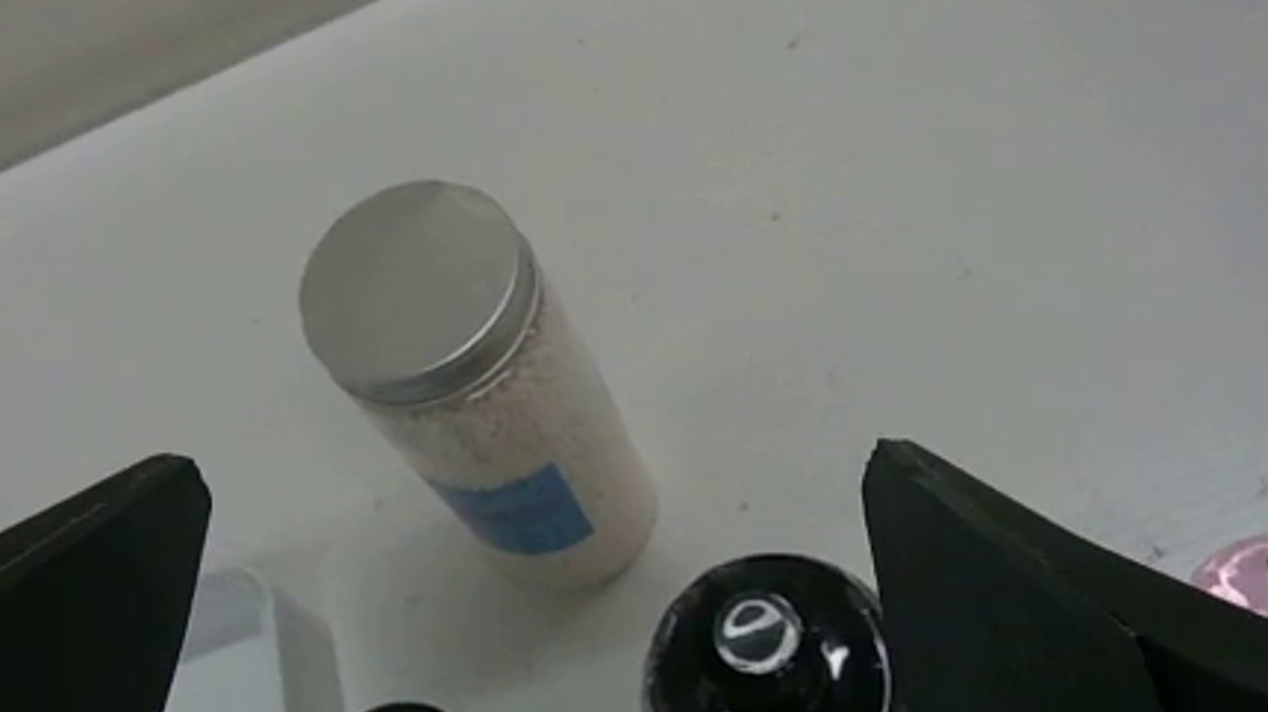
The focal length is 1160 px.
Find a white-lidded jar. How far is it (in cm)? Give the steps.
Pixel: (436, 322)
Opposite edges: (403, 456), (568, 323)
Apparent size = √((568 - 403)² + (456 - 323)²) = 212 px
Physical size ≈ 5.4 cm
Distance = focal length · physical size / apparent size = 1160 · 5.4 / 212 = 29.5 cm
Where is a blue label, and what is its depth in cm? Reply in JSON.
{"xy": [522, 519], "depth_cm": 32.9}
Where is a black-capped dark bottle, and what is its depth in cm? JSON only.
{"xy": [772, 704], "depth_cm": 22.9}
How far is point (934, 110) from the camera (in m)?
0.450
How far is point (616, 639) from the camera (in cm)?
37.2
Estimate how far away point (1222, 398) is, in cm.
36.1
